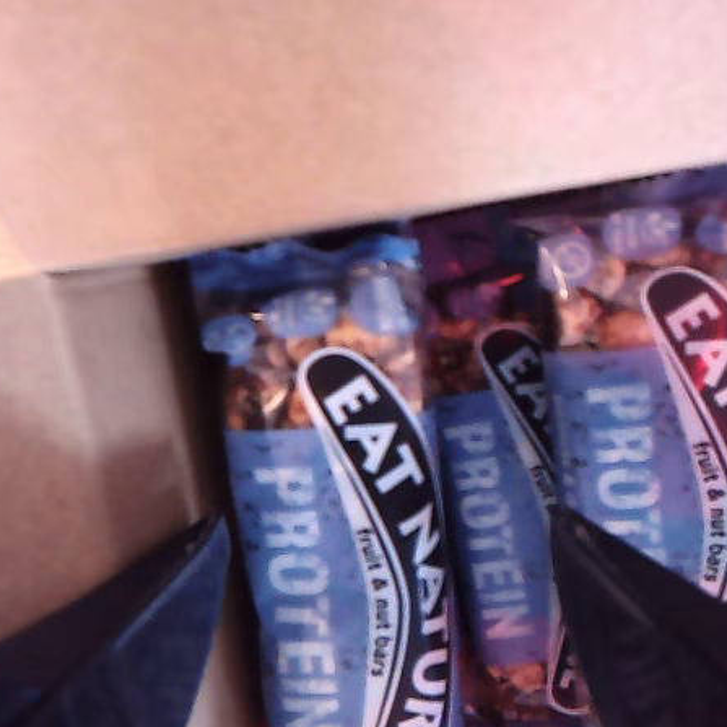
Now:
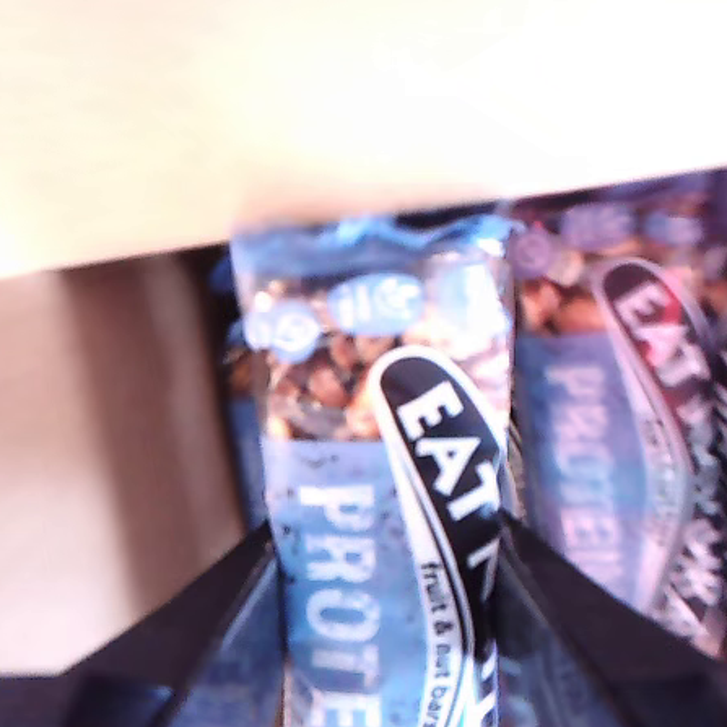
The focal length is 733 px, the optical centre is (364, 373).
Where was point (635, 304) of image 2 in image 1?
[684, 317]
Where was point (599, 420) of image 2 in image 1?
[644, 443]
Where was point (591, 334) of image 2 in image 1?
[636, 349]
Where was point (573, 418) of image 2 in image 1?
[615, 441]
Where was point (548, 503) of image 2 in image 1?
hidden
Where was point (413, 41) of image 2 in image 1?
out of view
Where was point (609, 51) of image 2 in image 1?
out of view
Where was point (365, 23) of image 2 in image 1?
out of view
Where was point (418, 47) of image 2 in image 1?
out of view
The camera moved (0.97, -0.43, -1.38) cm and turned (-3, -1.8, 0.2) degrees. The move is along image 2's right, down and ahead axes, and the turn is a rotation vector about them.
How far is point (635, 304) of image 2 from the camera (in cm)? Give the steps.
In image 1: (684, 317)
Lens distortion: small
With the camera's turn undone = (684, 317) rotated by (3, 1.8, -0.2) degrees = (713, 276)
Shift in x = 713 - 635 = 78 px
Pixels from centre = 713 - 364 = 349 px
Depth = (focal length * move right - pixels from centre * move ahead) / shift = (733 * 0.97 - 349 * (-1.38)) / 78 = (711.01 - (-481.62)) / 78 = 1192.63 / 78 = 15.3 cm
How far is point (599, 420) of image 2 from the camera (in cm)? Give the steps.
In image 1: (644, 443)
Lens distortion: small
With the camera's turn undone = (644, 443) rotated by (3, 1.8, -0.2) degrees = (670, 404)
Shift in x = 670 - 599 = 71 px
Pixels from centre = 670 - 364 = 306 px
Depth = (focal length * move right - pixels from centre * move ahead) / shift = (733 * 0.97 - 306 * (-1.38)) / 71 = (711.01 - (-422.28)) / 71 = 1133.29 / 71 = 16.0 cm
